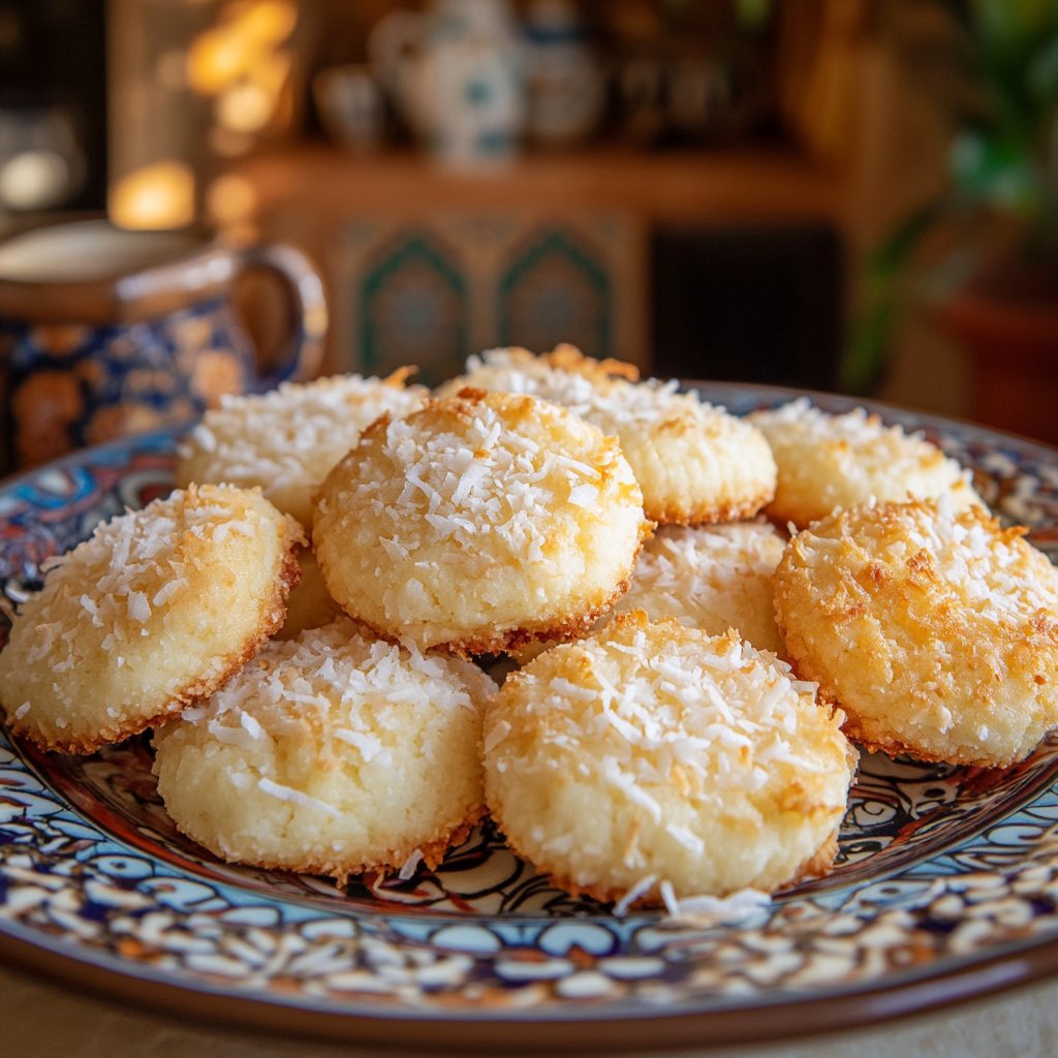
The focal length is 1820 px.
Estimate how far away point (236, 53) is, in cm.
145.5
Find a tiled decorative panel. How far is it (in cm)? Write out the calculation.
Location: (483, 287)
Edge pixels: (334, 297), (645, 277)
Span in pixels = sqrt((645 - 334)^2 + (297 - 277)^2) = 312 px
Actual span: about 25.5 cm
Distance from the camera = focal length * actual span / span in pixels = 1820 * 25.5 / 312 = 148.8 cm
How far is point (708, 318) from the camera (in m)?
1.485
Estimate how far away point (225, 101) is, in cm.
146.3
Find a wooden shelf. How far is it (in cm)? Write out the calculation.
Location: (559, 183)
Edge pixels: (232, 170), (842, 187)
Span in pixels = sqrt((842 - 232)^2 + (187 - 170)^2) = 610 px
Actual span: about 49.0 cm
Distance from the camera = focal length * actual span / span in pixels = 1820 * 49.0 / 610 = 146.2 cm
